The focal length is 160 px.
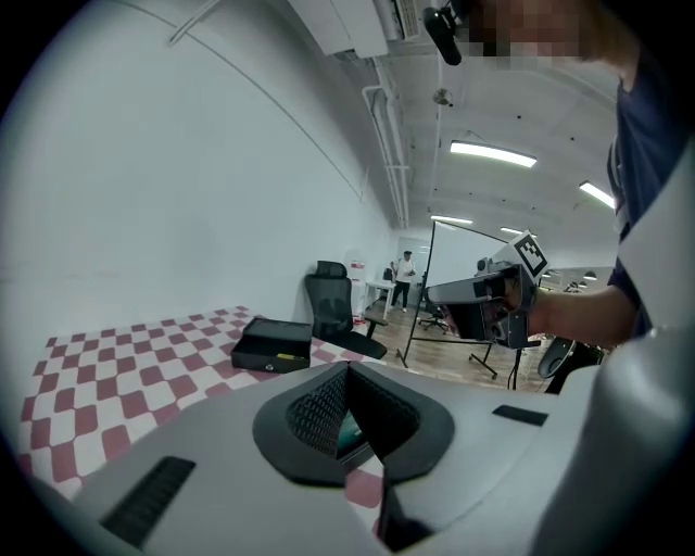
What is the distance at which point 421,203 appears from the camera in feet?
14.471

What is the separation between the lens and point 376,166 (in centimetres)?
274.3

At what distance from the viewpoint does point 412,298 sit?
4.341m

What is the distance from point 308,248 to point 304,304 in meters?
0.534

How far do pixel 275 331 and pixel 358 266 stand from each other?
5.852 ft

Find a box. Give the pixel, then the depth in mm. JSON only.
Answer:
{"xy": [272, 344], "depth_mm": 512}

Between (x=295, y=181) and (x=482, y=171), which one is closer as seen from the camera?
(x=295, y=181)

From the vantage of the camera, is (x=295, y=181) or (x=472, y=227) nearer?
(x=295, y=181)

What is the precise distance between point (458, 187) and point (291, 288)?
422.7cm

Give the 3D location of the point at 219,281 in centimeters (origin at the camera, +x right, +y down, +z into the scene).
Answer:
(-67.5, 1.6, 75.0)

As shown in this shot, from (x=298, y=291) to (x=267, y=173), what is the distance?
37.44 inches

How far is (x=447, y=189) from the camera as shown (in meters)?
3.377

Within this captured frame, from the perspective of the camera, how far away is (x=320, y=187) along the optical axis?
1439 mm

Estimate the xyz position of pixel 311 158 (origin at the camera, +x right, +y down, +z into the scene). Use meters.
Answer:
(-0.304, -1.047, 1.215)

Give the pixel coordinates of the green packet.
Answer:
(348, 436)

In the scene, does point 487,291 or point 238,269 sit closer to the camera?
point 487,291

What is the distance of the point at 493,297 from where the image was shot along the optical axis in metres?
0.168

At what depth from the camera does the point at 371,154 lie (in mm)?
2471

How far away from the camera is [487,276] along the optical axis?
6.68 inches
